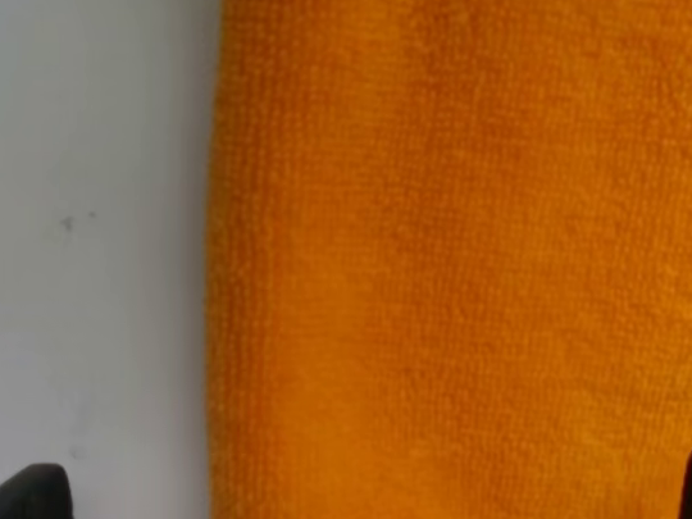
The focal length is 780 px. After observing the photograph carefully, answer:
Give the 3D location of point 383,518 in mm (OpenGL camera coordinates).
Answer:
(6, -43, -130)

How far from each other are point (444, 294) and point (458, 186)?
0.017m

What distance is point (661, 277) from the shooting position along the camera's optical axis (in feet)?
0.413

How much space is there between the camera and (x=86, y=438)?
14.0 centimetres

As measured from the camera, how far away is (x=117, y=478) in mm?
142

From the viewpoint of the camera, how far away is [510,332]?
127 mm

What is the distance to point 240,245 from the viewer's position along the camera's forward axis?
4.51 inches

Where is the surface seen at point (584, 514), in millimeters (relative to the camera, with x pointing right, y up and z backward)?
(42, -45, -136)

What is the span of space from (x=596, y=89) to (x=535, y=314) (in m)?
0.037

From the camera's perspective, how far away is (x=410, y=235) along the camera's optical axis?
0.123 meters

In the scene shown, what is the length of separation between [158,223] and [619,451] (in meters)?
0.087

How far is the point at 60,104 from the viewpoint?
0.405 ft

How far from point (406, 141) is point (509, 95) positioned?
0.056ft

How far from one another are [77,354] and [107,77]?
0.155 ft

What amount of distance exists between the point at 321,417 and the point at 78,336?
4.5cm

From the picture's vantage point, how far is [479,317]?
0.126 m

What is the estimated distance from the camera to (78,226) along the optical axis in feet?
0.424

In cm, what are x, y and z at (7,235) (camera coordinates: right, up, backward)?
(-5.5, 0.4, -13.0)
